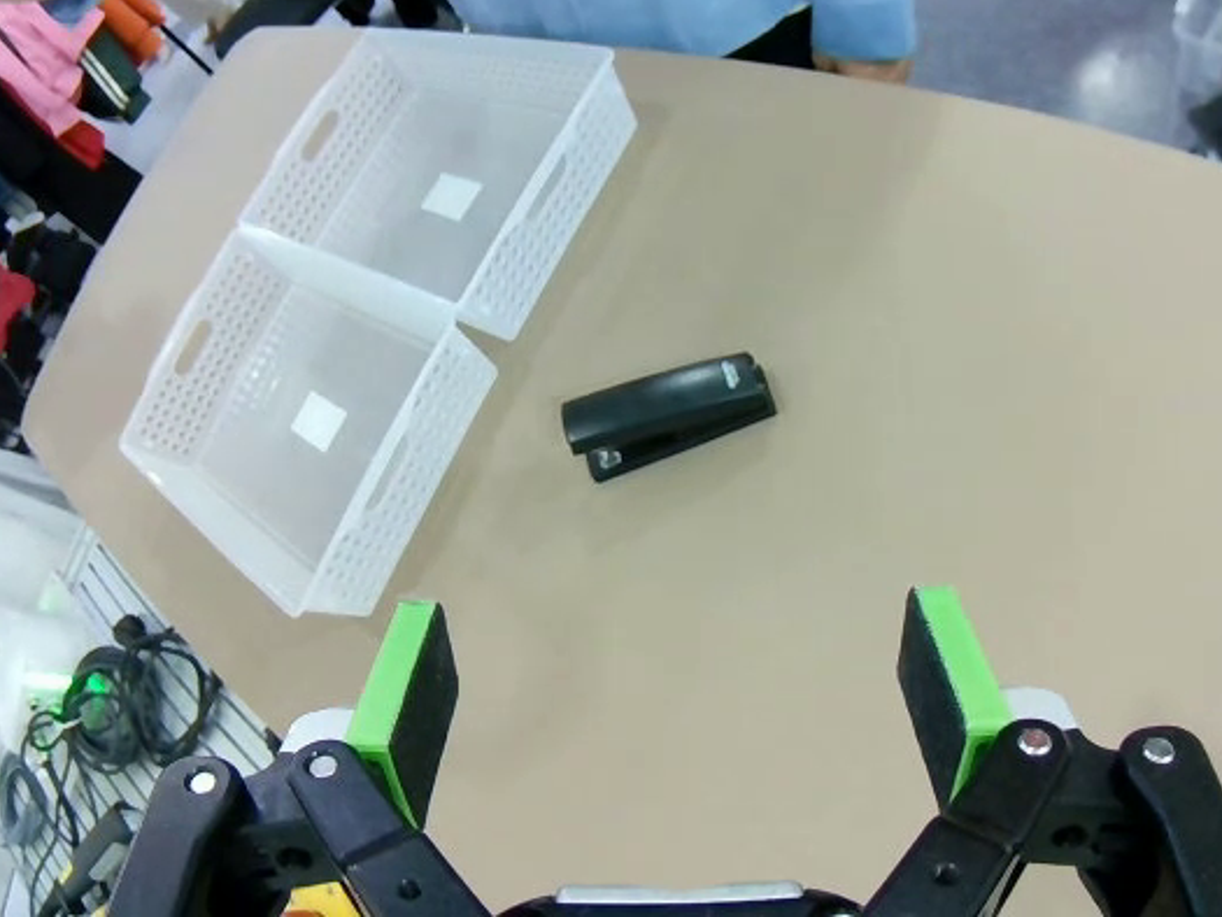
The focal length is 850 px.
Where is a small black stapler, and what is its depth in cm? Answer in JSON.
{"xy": [629, 427], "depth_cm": 46.4}
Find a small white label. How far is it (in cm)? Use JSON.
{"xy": [320, 422], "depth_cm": 61.8}
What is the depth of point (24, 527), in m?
1.657
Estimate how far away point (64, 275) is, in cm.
268.5
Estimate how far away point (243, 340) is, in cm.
67.1
